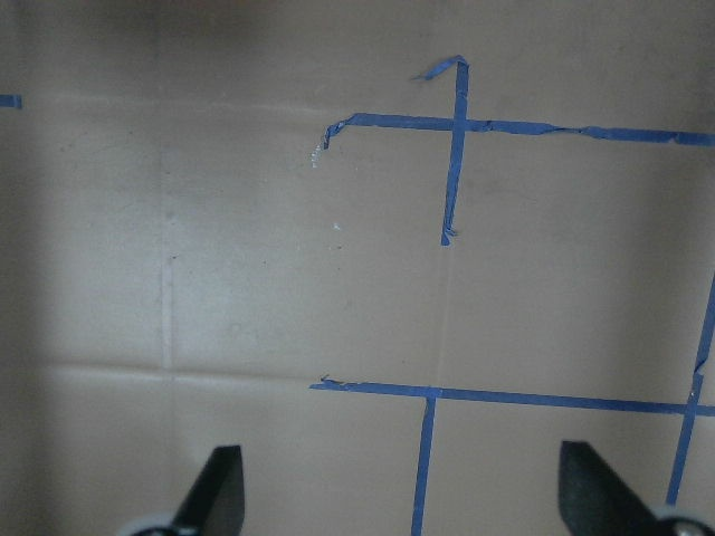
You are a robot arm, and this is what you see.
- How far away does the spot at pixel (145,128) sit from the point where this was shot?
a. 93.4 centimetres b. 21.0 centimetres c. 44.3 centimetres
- c. 44.3 centimetres
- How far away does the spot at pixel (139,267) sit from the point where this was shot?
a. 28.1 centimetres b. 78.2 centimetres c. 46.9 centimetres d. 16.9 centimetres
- c. 46.9 centimetres
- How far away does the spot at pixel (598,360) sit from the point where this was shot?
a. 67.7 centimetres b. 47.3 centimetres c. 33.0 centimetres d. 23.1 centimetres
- b. 47.3 centimetres
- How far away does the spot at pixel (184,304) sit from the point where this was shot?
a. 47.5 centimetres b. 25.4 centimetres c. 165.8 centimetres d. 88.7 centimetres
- a. 47.5 centimetres
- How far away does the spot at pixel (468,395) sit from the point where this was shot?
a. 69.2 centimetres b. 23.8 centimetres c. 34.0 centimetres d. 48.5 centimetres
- d. 48.5 centimetres
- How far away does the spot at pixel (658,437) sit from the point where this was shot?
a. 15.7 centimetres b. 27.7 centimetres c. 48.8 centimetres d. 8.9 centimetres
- c. 48.8 centimetres
